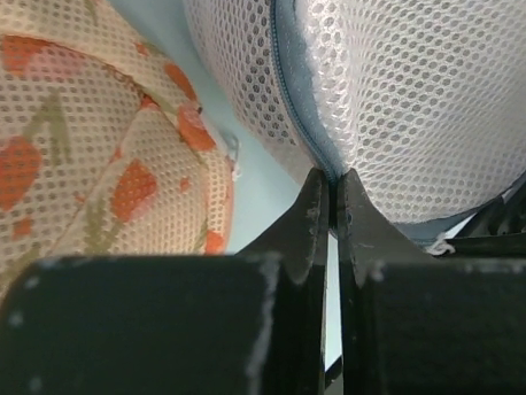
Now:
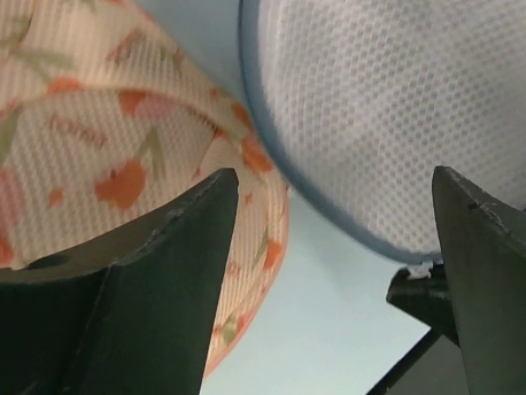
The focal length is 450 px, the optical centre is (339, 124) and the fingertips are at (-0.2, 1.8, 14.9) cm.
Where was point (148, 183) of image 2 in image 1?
[44, 170]
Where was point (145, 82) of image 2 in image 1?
[42, 28]
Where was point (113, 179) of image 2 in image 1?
out of view
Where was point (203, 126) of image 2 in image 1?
[127, 93]
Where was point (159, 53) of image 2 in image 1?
out of view
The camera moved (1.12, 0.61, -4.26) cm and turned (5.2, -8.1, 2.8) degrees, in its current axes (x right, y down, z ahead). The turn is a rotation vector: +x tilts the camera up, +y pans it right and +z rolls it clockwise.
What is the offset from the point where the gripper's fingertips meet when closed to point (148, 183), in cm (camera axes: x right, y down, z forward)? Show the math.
Match in image 1: (44, 170)
Lens distortion: small
Without the rotation = (44, 170) rotated by (-5.2, 8.1, -2.8) degrees = (128, 219)
Parallax in y = 219 - 183 = 36 px
Pixels from centre = 219 - 124 = 95 px
Depth = (focal length · move down - pixels from centre · move ahead) / parallax = (450 · 0.61 - 95 · (-4.26)) / 36 = (274.5 - (-404.7)) / 36 = 679.2 / 36 = 18.9 cm
Right of the camera = (x - centre x) · depth / focal length = (148 - 339) · 18.9 / 450 = -8.0 cm
Down from the camera = (y - centre y) · depth / focal length = (183 - 124) · 18.9 / 450 = 2.5 cm
From the fingertips = (right, down, depth) - fingertips = (-8.0, 2.5, 18.9) - (-0.2, 1.8, 14.9) = (-7.8, 0.7, 4.0) cm
Would the fingertips close on that exact spot? no
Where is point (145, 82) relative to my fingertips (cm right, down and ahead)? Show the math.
Match in image 1: (42, 28)
Lens distortion: small
Without the rotation = (42, 28) rotated by (-5.2, 8.1, -2.8) degrees = (126, 87)
Parallax in x = 126 - 145 = -19 px
Pixels from centre = 126 - 339 = -213 px
Depth = (focal length · move right - pixels from centre · move ahead) / parallax = (450 · 1.12 - (-213) · (-4.26)) / (-19) = (504 - 907.38) / (-19) = -403.38 / (-19) = 21.2 cm
Right of the camera = (x - centre x) · depth / focal length = (145 - 339) · 21.2 / 450 = -9.1 cm
Down from the camera = (y - centre y) · depth / focal length = (82 - 124) · 21.2 / 450 = -2.0 cm
From the fingertips = (right, down, depth) - fingertips = (-9.1, -2.0, 21.2) - (-0.2, 1.8, 14.9) = (-8.9, -3.8, 6.3) cm
Would the fingertips close on that exact spot? no
